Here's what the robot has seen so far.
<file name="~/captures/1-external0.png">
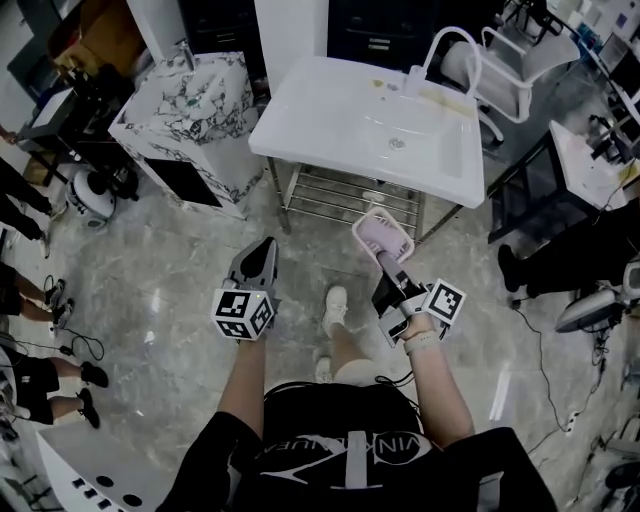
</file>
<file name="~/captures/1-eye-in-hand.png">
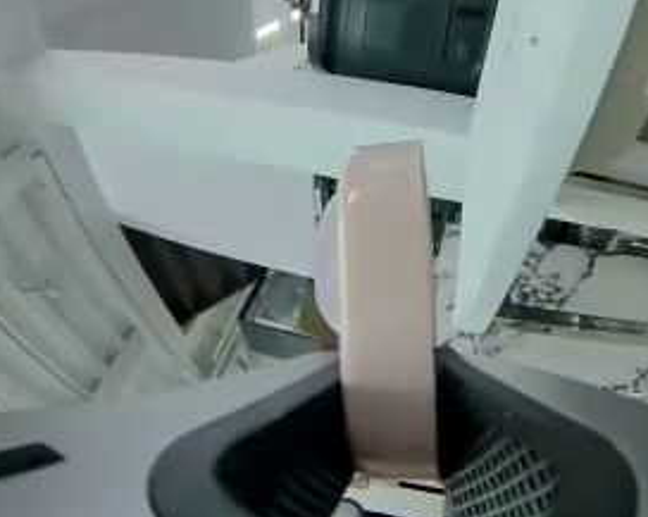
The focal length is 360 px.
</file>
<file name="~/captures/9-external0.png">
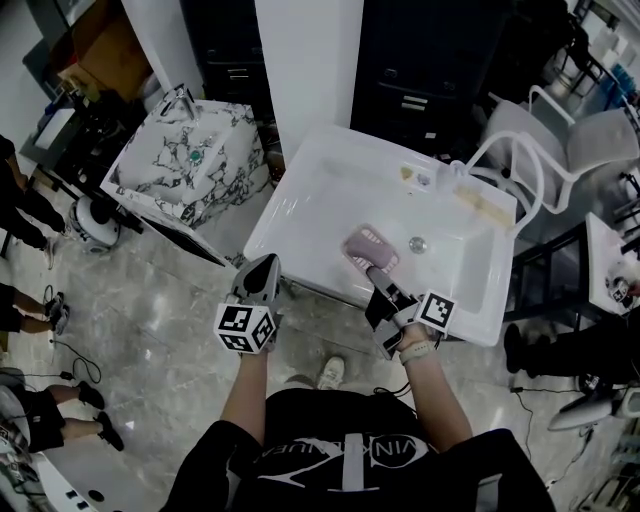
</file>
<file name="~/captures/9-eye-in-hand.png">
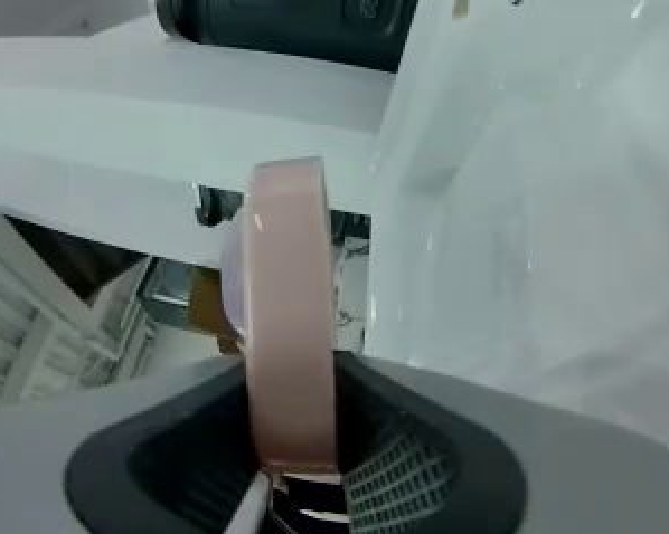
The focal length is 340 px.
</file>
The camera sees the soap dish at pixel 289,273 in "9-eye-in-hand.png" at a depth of 0.10 metres.
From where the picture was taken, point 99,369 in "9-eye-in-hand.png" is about 3.41 metres away.
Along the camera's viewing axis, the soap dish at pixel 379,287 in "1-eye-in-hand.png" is 0.10 metres out.
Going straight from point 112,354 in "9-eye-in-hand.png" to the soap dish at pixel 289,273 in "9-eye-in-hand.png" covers 4.04 metres.
